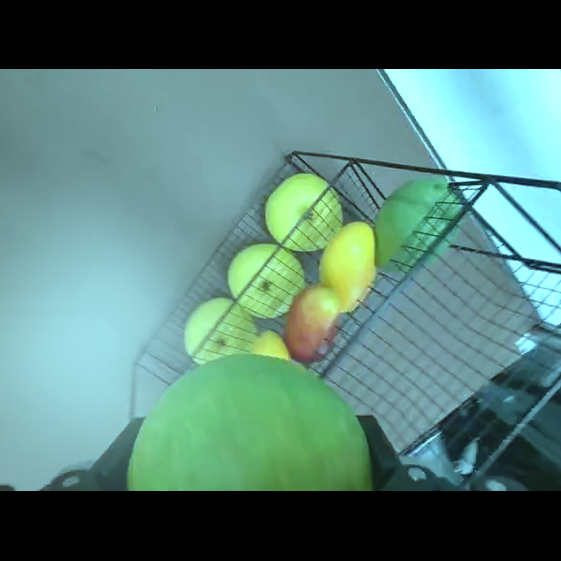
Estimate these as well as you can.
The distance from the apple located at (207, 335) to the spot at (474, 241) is 50 centimetres.
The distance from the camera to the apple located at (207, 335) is 41 centimetres.
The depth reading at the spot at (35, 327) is 58 centimetres.
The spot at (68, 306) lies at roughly 58 centimetres from the camera.
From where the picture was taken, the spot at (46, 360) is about 59 centimetres away.
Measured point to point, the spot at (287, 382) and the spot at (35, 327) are 61 centimetres apart.
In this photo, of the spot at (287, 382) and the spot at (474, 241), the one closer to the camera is the spot at (287, 382).
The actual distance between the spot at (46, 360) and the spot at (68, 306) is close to 10 centimetres.
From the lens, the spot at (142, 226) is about 58 centimetres away.
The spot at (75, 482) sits 9 centimetres from the camera.
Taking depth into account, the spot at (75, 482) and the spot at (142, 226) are 53 centimetres apart.
